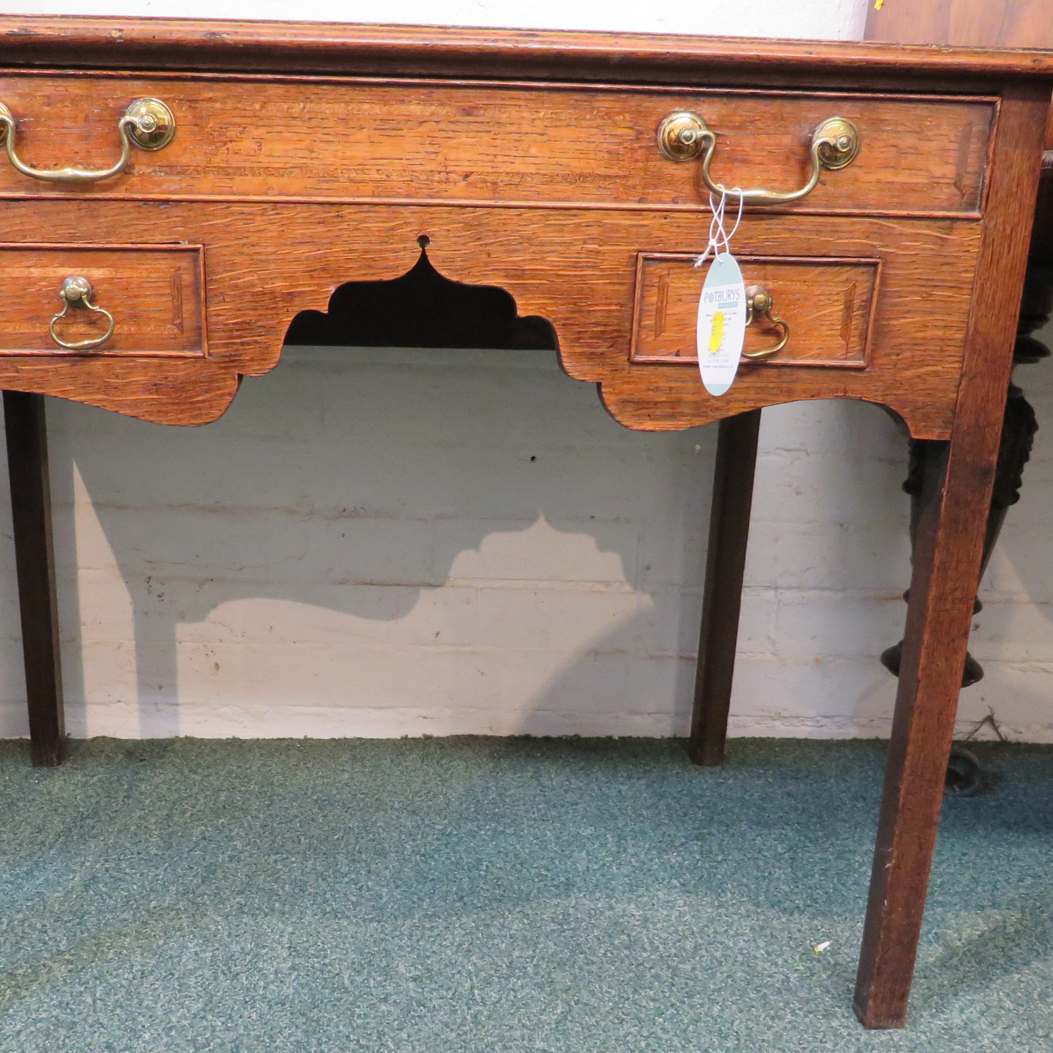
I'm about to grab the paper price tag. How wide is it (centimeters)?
2.9 cm

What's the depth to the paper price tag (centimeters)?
78.6 cm

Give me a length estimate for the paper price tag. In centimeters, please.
8.5 cm

